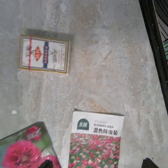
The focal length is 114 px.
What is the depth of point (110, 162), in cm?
26.1
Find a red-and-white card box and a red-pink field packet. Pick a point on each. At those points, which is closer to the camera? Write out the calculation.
Red-and-white card box: pixel (45, 54), depth ≈ 21.7 cm
Red-pink field packet: pixel (94, 153), depth ≈ 25.5 cm
Comparison: 21.7 < 25.5
Answer: red-and-white card box
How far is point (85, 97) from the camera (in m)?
0.247
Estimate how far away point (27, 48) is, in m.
0.212
